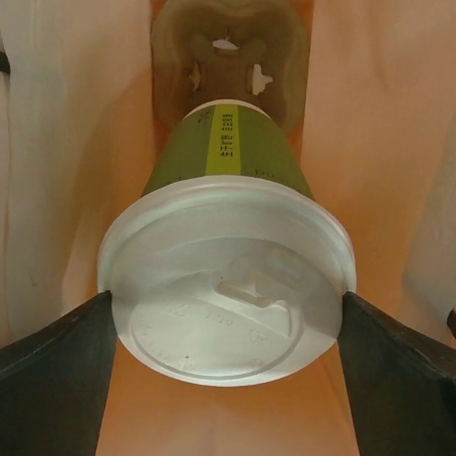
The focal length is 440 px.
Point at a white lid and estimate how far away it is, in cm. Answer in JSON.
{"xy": [226, 258], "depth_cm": 12.7}
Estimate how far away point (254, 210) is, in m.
0.127
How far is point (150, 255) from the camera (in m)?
0.125
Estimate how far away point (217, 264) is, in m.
0.128
